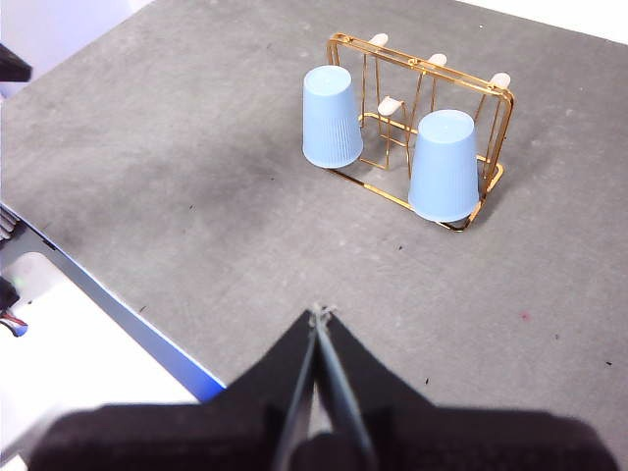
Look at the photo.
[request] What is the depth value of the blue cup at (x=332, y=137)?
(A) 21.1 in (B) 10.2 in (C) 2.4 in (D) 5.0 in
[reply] A
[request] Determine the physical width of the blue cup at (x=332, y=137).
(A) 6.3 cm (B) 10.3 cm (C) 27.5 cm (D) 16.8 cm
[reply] A
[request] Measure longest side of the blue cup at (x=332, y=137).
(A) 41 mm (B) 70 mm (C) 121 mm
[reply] C
